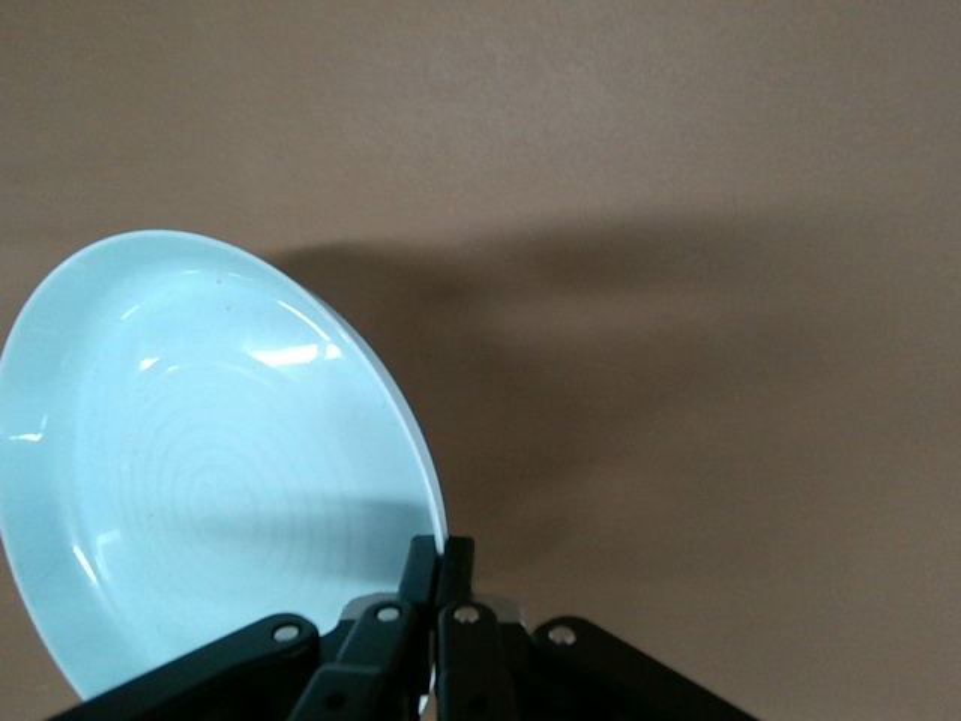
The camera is 26 centimeters above the table.
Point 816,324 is 0 centimeters above the table.
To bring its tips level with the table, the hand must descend 12 centimeters.
